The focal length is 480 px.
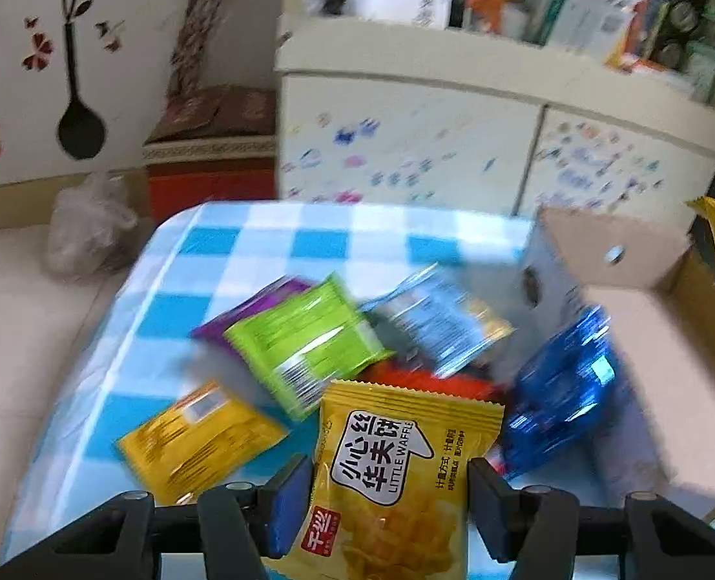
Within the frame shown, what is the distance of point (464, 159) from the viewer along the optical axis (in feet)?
1.593

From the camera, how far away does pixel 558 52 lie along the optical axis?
1.345 feet

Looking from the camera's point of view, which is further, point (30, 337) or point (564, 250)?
point (30, 337)

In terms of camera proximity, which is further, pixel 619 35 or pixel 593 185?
pixel 593 185

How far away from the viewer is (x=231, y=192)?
2.248 feet

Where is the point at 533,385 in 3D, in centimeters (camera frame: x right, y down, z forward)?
(9.9, 5.2, 25.2)

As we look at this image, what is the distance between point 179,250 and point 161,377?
161 mm

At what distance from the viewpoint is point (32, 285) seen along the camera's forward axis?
2.663 ft

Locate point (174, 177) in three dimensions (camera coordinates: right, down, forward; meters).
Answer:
(-0.266, -0.170, 0.656)

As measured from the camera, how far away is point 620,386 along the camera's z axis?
0.809ft

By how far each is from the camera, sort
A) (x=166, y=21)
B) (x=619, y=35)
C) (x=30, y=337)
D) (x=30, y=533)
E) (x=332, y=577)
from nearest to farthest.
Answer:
(x=332, y=577) < (x=30, y=533) < (x=619, y=35) < (x=30, y=337) < (x=166, y=21)

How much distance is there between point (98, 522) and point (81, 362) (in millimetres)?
307

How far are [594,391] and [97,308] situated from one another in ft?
2.618

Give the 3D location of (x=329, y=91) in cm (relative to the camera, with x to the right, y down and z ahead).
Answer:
(-2.9, -19.3, 43.9)

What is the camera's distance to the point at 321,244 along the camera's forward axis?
1.477 ft

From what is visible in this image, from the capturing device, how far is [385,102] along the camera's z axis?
448 millimetres

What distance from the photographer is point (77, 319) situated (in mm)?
746

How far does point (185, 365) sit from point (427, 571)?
0.831 ft

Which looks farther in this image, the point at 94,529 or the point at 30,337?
the point at 30,337

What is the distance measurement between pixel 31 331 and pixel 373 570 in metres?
0.842

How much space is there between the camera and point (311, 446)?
0.274 metres

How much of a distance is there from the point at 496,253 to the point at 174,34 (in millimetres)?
749

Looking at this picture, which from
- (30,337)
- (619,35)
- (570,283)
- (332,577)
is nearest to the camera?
(332,577)
